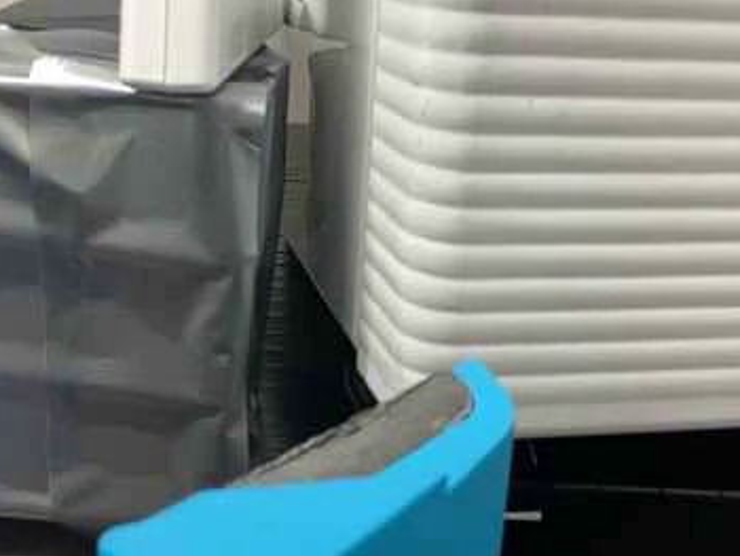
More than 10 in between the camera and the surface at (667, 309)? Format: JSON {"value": false}
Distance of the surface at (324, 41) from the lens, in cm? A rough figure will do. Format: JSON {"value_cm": 26}
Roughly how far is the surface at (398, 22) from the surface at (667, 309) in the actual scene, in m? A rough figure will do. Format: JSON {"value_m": 0.08}
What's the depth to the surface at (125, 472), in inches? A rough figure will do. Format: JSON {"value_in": 9}
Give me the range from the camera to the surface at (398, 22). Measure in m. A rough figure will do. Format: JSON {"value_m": 0.19}
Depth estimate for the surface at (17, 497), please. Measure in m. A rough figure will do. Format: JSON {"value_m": 0.23}
